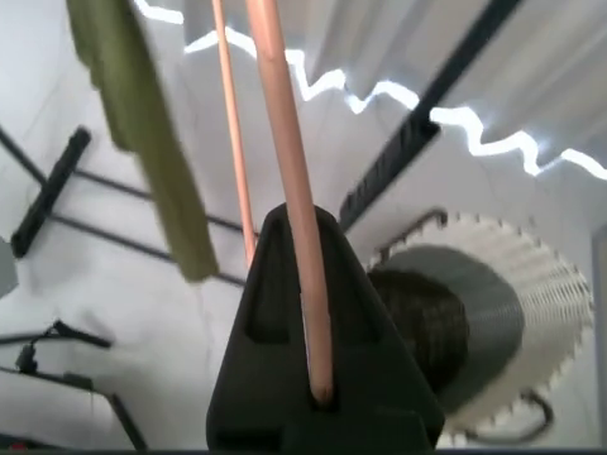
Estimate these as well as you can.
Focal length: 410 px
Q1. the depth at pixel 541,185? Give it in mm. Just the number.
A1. 1453

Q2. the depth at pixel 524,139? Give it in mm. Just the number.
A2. 1442

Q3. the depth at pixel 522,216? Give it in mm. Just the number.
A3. 1401

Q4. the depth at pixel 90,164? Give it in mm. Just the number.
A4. 1120

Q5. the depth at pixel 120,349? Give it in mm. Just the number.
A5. 980

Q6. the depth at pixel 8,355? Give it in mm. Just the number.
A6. 918

